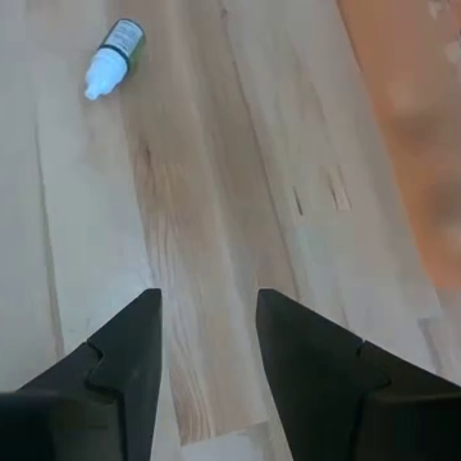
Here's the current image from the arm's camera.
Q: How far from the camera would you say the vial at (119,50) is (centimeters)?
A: around 20.9 cm
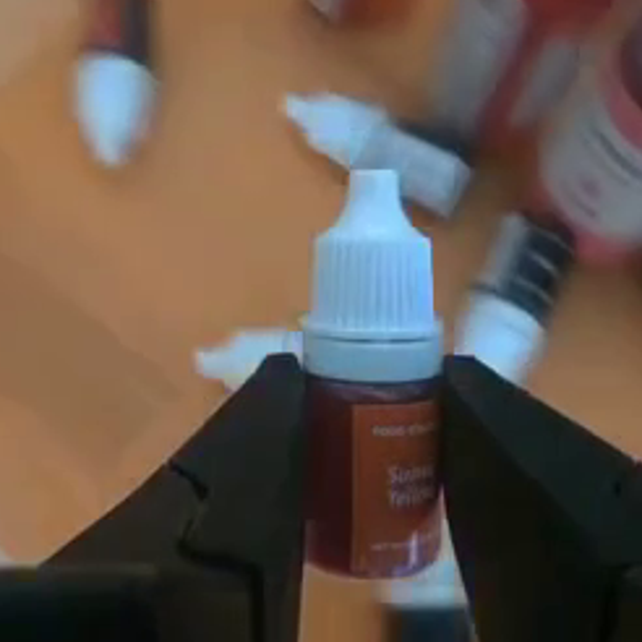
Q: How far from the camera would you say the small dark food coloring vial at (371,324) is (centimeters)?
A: around 9.7 cm
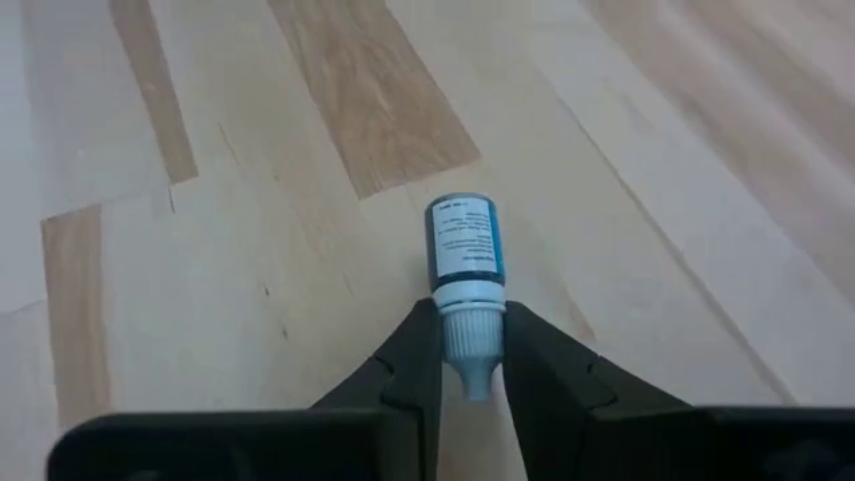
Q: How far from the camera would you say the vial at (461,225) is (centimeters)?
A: around 10.4 cm
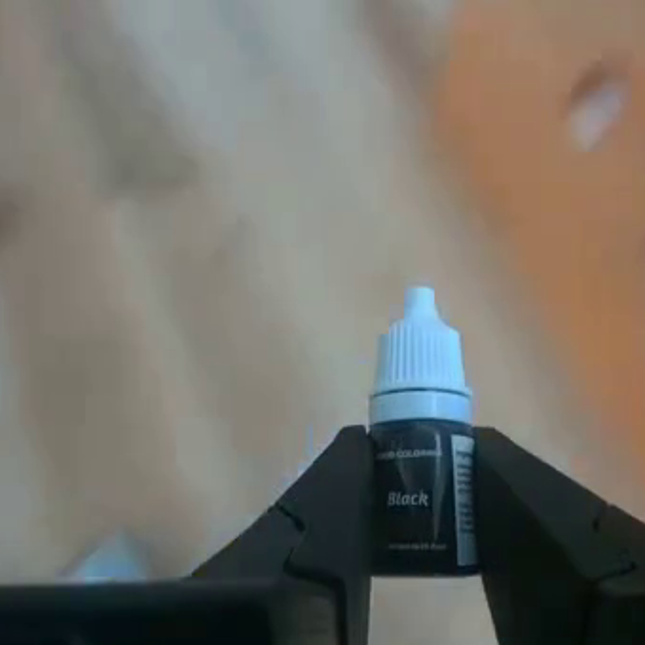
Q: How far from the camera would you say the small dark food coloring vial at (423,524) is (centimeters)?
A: around 9.1 cm
